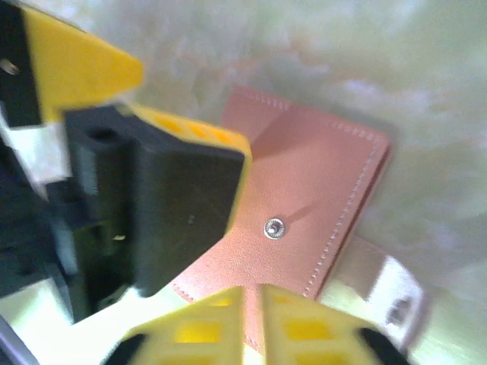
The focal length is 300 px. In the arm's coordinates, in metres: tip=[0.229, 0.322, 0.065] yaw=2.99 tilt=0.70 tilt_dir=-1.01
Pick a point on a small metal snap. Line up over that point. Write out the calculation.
Small metal snap: at (275, 228)
Where the gripper would land: (299, 270)
Gap right in the image ≈ -0.011 m
Gap up in the image ≈ 0.019 m
Image right, in the arm's axes = (cos(yaw), sin(yaw)) = (cos(2.99), sin(2.99)) = (-0.989, 0.151)
Image up, in the arm's axes = (-sin(yaw), cos(yaw)) = (-0.151, -0.989)
Move = gap right × image right + gap up × image up = -0.011 × (-0.989, 0.151) + 0.019 × (-0.151, -0.989) = (0.008, -0.020) m
New position = tip + move = (0.229, 0.322) + (0.008, -0.020) = (0.237, 0.302) m
Distance to move = √(0.008² + (-0.020)²) = 0.022 m
Lined up before moving (within 0.02 m)? 0.022 ≥ 0.02, so no
